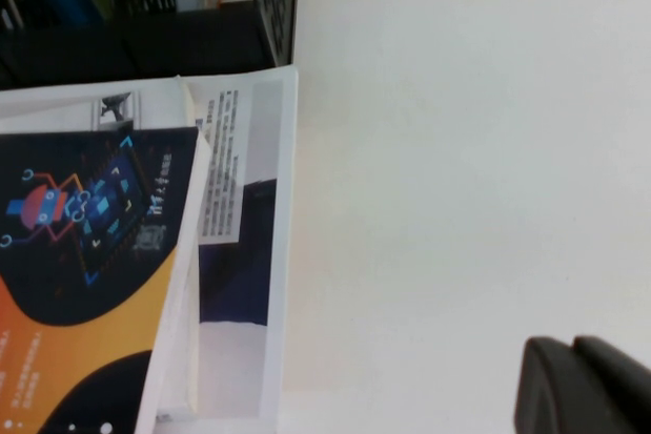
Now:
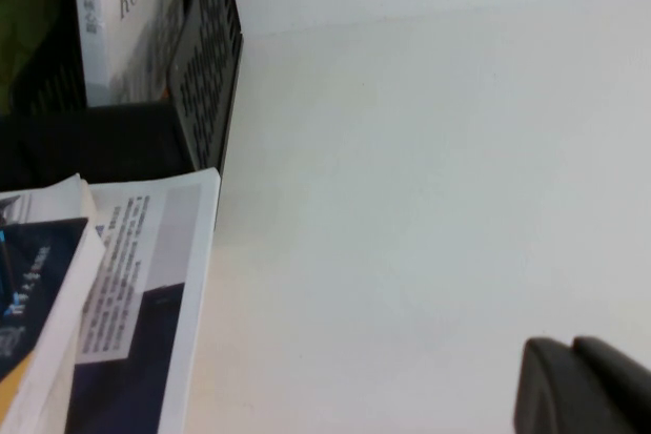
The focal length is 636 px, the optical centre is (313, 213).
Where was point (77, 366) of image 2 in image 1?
[200, 246]
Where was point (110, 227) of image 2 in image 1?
[208, 121]
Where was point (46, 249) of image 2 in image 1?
[169, 156]
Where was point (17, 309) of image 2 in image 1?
[156, 210]
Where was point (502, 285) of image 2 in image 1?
[542, 175]
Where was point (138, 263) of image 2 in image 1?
[236, 157]
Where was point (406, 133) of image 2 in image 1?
[468, 9]
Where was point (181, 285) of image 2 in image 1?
[274, 181]
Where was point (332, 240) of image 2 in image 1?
[395, 125]
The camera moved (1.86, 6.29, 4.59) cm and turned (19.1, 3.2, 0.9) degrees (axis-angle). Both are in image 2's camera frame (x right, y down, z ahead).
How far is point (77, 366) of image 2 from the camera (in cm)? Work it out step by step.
In image 1: (200, 246)
Lens distortion: small
Corrected for the turn = (200, 246) rotated by (-19.1, -3.2, -0.9) degrees = (155, 475)
Parallax in y = 475 - 366 = 109 px
Pixels from centre = 475 - 213 = 262 px
Depth = (focal length * move down - pixels from centre * move ahead) / parallax = (636 * 6.29 - 262 * 4.59) / 109 = (4000.44 - 1202.58) / 109 = 2797.86 / 109 = 25.7 cm
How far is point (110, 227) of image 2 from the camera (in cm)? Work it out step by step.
In image 1: (208, 121)
Lens distortion: small
Corrected for the turn = (208, 121) rotated by (-19.1, -3.2, -0.9) degrees = (170, 337)
Parallax in y = 337 - 227 = 110 px
Pixels from centre = 337 - 213 = 124 px
Depth = (focal length * move down - pixels from centre * move ahead) / parallax = (636 * 6.29 - 124 * 4.59) / 110 = (4000.44 - 569.16) / 110 = 3431.28 / 110 = 31.2 cm
